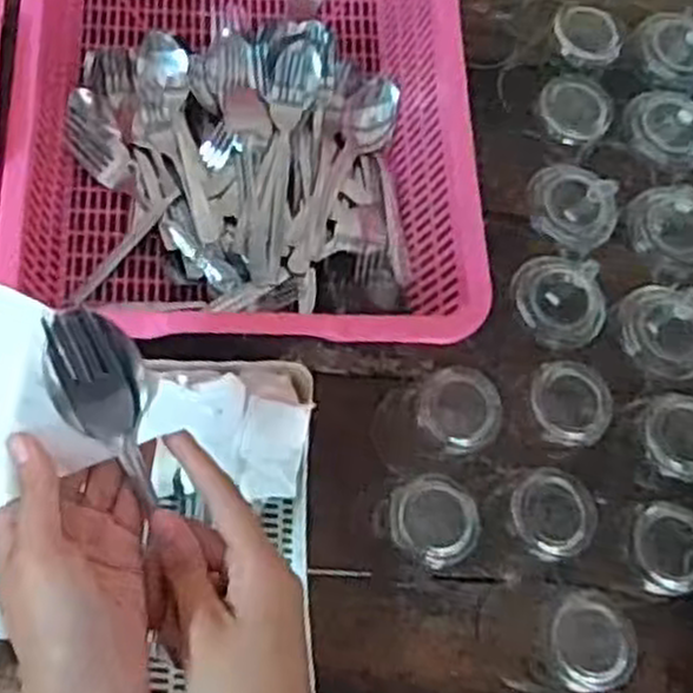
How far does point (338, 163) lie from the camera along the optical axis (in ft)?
2.242

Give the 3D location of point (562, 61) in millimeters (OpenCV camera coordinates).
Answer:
(154, -211, 673)

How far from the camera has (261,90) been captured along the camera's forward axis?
671 millimetres

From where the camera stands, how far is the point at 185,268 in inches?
25.66

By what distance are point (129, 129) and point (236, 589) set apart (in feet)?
1.380

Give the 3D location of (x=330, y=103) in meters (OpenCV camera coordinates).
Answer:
(-0.015, -0.190, 0.687)

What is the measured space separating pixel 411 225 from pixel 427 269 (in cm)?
4.1

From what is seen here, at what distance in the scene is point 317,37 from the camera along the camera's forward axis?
2.184 ft

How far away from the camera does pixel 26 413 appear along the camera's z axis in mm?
363

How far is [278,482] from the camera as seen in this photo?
23.41 inches

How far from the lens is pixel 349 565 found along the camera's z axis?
2.069 feet

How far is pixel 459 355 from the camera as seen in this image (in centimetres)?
68.7

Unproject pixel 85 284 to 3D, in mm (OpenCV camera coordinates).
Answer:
(-194, -46, 641)

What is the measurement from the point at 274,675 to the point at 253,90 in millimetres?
449

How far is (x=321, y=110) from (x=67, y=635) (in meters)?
0.463

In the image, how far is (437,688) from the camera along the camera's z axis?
2.049ft
